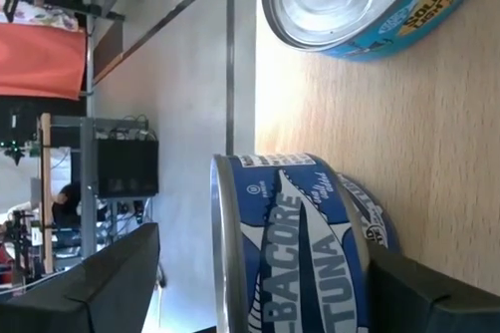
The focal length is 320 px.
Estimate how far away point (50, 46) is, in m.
3.801
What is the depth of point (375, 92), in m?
0.141
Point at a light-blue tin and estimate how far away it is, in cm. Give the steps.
Pixel: (345, 23)
Edge pixels: (272, 30), (432, 30)
Size in the image = 432 - 272 = 160 px
Real size: about 6.3 cm
Depth = focal length * real size / size in the image = 320 * 6.3 / 160 = 12.6 cm
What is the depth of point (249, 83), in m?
1.643
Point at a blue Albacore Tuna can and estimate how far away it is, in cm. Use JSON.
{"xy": [296, 260], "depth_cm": 7.5}
